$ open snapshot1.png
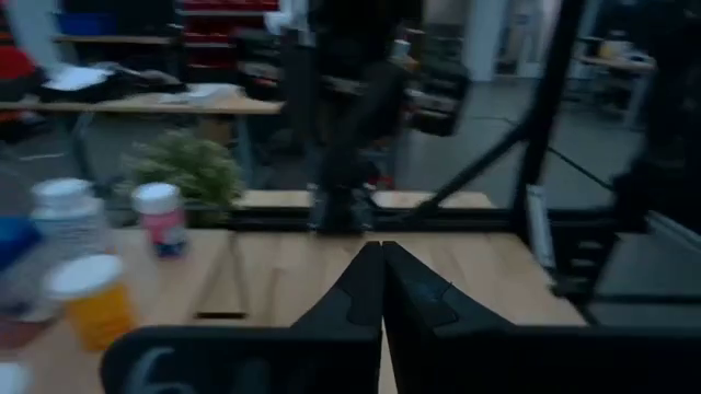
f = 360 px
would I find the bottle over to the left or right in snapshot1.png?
left
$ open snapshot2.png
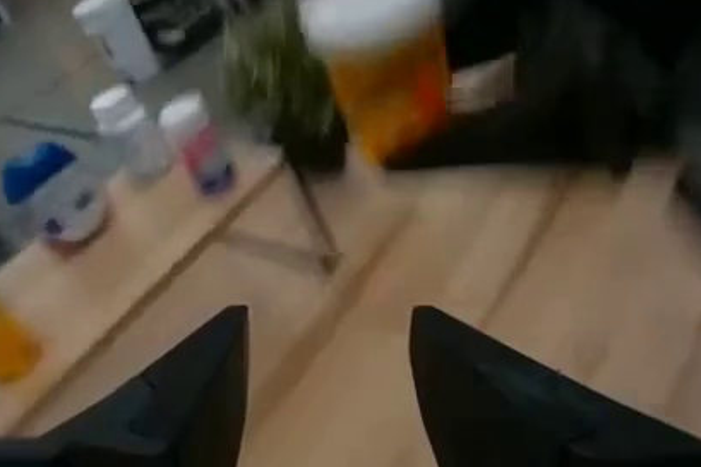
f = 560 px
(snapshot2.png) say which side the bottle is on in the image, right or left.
left
